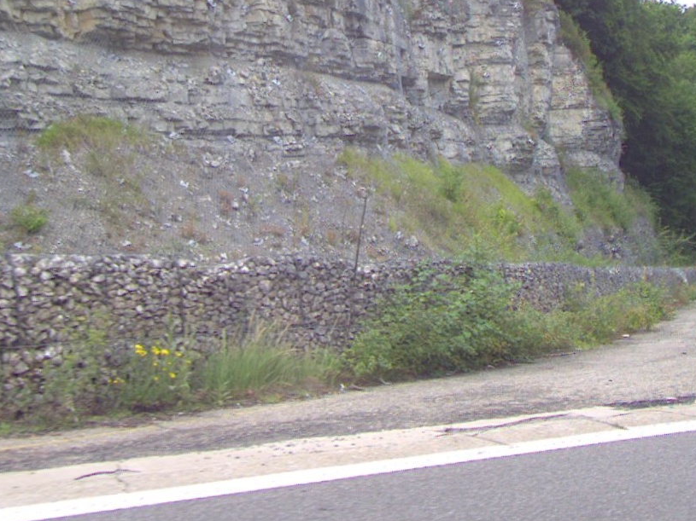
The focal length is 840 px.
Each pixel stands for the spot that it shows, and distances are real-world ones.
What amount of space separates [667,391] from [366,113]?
53.8 ft

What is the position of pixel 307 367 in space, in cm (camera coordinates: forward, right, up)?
(1048, -51, -129)

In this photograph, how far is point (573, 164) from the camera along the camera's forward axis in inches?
2228

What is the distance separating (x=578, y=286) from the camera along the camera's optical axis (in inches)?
801

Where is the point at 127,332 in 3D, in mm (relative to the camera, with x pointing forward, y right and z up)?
(8933, -2389, -745)

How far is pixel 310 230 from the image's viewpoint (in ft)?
66.1

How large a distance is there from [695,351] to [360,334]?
25.2ft

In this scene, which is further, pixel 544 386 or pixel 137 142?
pixel 137 142

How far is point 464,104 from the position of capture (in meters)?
40.9

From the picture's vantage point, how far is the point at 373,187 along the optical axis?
76.9 ft

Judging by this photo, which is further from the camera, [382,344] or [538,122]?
[538,122]

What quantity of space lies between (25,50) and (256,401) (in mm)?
10707

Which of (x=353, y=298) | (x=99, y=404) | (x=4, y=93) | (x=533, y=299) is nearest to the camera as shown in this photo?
(x=99, y=404)

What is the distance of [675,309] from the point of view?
3216cm

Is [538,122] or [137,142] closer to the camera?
[137,142]

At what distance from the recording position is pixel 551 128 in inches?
2330

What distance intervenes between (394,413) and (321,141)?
15.6m

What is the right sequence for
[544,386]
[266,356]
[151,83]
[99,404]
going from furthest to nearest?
1. [151,83]
2. [544,386]
3. [266,356]
4. [99,404]

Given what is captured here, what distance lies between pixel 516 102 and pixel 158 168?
32.1m

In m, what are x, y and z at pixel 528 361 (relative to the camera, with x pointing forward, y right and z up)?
(13.87, 2.87, -1.57)

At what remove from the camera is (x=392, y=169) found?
25446 mm

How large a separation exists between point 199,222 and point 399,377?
7.34 metres

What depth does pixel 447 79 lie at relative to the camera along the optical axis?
122 feet
